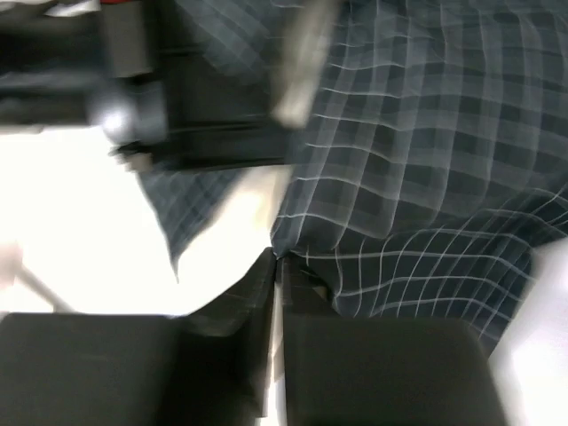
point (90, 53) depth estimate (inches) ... 6.5
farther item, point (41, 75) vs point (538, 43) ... point (538, 43)
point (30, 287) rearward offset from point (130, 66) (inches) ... 21.6
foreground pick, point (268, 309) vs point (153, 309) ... point (268, 309)
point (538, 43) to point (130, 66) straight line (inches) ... 9.8
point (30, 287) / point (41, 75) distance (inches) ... 28.3
